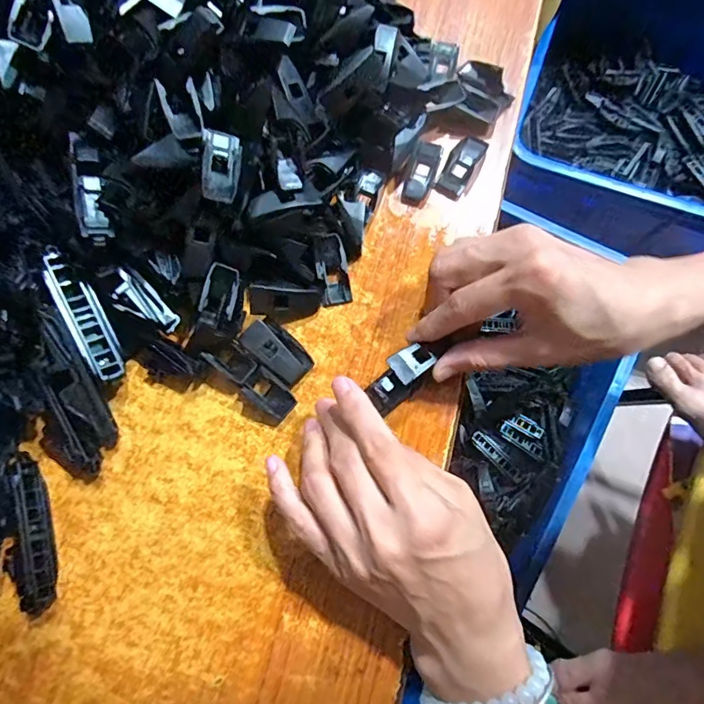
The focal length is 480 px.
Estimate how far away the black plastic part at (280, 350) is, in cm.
27.9
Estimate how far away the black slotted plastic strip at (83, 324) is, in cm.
26.8
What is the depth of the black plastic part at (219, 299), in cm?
26.2
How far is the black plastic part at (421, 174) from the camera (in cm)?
30.7
